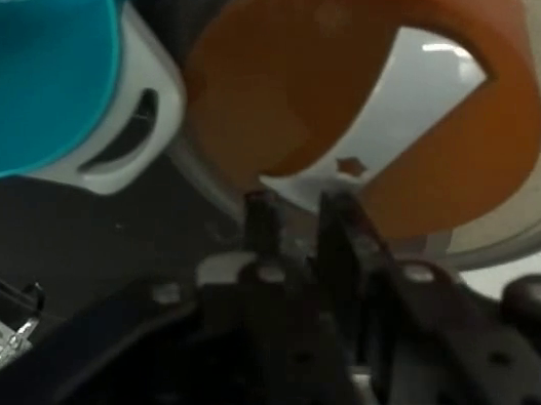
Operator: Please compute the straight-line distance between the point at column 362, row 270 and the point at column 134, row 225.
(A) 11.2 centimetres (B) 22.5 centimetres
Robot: B
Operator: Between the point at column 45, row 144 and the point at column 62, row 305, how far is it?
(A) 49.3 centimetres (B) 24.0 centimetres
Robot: B
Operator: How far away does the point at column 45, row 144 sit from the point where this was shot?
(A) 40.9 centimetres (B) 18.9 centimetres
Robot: B
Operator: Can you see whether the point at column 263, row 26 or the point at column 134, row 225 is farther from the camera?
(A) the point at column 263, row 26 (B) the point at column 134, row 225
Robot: B
